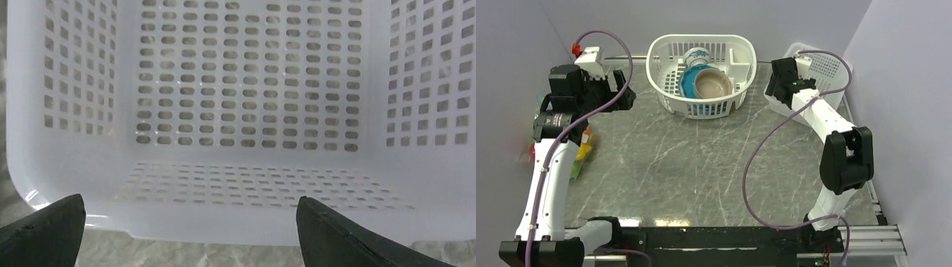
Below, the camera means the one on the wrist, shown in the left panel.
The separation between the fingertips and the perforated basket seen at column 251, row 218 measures 0.05 metres.
